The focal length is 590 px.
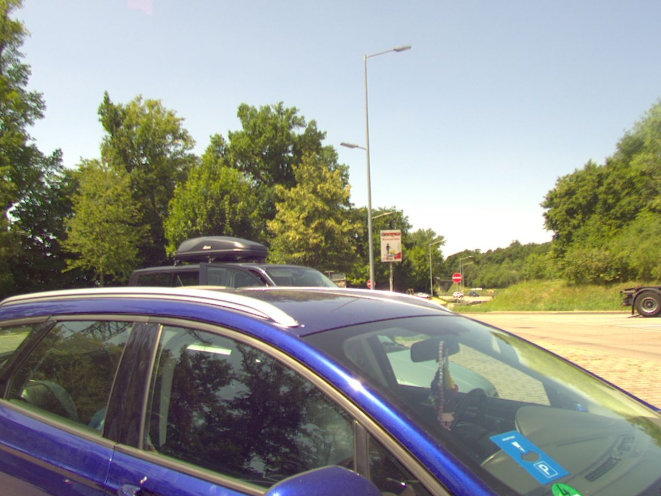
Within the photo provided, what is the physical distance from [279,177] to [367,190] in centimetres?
4553

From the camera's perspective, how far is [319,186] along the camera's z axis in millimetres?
25265

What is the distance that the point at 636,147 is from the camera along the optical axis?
51.1m

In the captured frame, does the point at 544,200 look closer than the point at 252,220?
No

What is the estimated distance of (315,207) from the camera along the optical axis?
23822 millimetres

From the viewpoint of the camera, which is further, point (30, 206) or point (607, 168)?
point (607, 168)

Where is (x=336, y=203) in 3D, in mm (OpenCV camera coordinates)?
(201, -1781, 24707)

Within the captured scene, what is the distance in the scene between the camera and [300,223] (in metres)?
24.1

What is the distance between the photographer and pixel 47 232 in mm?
36032

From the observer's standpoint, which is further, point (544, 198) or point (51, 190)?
point (544, 198)

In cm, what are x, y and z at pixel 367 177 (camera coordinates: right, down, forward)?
(166, -313, 2770)

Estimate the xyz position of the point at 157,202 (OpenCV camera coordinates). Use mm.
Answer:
(-13946, -3574, 46459)

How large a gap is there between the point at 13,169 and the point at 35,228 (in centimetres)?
490

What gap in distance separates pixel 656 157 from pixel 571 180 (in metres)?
7.72

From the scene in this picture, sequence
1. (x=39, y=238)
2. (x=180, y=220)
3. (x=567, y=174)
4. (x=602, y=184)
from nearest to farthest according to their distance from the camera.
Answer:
(x=180, y=220) → (x=39, y=238) → (x=602, y=184) → (x=567, y=174)

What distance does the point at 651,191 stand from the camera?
161ft

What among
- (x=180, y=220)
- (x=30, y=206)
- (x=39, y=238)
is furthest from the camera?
(x=39, y=238)

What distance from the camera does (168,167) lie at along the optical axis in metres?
50.3

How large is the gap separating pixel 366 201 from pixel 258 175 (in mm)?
46691

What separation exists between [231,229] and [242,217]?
2118 mm

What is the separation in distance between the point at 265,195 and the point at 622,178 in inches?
1446

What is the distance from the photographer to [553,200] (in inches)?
2015

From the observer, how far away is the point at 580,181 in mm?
49432
